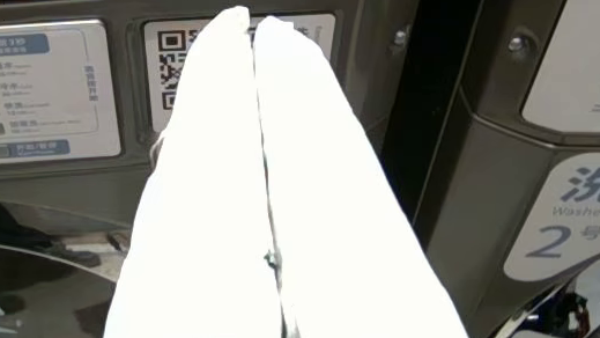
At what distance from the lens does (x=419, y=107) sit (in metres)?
0.55

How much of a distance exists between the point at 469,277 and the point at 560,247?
0.07m

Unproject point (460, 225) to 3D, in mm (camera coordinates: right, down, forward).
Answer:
(113, 38, 575)

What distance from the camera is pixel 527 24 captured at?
436 millimetres

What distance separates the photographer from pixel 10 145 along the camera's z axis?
41.3 cm

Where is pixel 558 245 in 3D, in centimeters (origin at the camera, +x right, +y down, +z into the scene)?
(18.1, 5.2, 57.9)

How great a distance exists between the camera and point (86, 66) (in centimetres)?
37.8

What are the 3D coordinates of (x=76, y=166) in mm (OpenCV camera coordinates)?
(-133, -2, 437)

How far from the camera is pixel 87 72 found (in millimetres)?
383

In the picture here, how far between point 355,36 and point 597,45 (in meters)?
0.13

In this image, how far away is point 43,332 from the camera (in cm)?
62.8

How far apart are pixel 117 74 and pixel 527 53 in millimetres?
233

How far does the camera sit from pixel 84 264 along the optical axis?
0.54 metres

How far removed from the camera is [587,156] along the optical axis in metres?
0.50

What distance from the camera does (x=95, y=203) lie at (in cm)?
47.0
